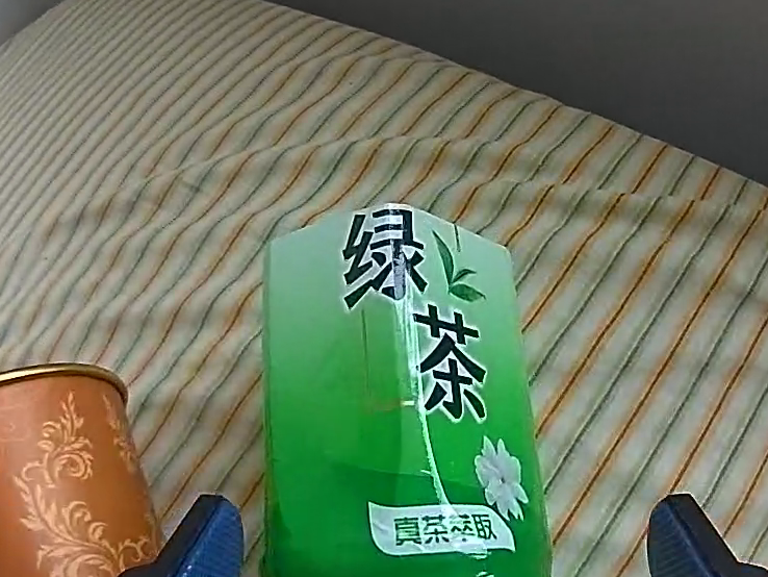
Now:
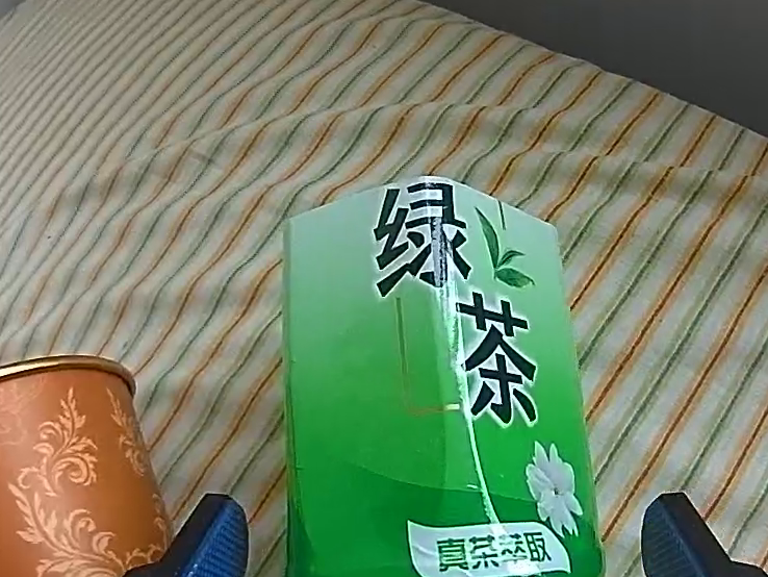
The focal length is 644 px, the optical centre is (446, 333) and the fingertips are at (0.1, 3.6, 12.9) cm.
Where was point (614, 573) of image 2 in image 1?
[568, 564]
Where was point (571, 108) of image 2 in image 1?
[531, 141]
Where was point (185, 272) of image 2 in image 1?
[174, 292]
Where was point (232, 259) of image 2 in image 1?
[217, 281]
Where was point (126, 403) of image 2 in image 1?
[119, 410]
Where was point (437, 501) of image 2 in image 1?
[394, 484]
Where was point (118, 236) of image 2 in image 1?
[111, 258]
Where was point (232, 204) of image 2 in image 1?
[217, 230]
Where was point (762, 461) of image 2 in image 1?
[709, 463]
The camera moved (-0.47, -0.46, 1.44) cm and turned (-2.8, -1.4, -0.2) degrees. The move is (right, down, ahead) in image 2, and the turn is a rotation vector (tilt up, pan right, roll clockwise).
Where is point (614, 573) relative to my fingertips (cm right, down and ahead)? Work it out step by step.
In image 1: (568, 564)
Lens distortion: noticeable, but triangulation still works here
With the camera's turn undone = (568, 564) rotated by (2.8, 1.4, 0.2) degrees = (582, 531)
Parallax in y = 531 - 573 = -42 px
Pixels from centre = 531 - 333 = 198 px
Depth = (focal length * move down - pixels from centre * move ahead) / parallax = (644 * (-0.46) - 198 * 1.44) / (-42) = (-296.24 - 285.12) / (-42) = -581.36 / (-42) = 13.8 cm
Right of the camera ~ 3.9 cm
Down from the camera ~ 5.5 cm
Offset = (right, down, depth) - fingertips = (3.9, 5.5, 13.8) - (0.1, 3.6, 12.9) = (3.8, 1.9, 0.9) cm
Is that point where the fingertips would close? no
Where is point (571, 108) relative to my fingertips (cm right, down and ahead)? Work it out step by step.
In image 1: (531, 141)
Lens distortion: too large to triangulate
Depth by eye ~ 17.7 cm
Right of the camera ~ 3.7 cm
Down from the camera ~ -6.6 cm
Offset = (right, down, depth) - fingertips = (3.7, -6.6, 17.7) - (0.1, 3.6, 12.9) = (3.6, -10.2, 4.8) cm
Is that point where the fingertips would close? no
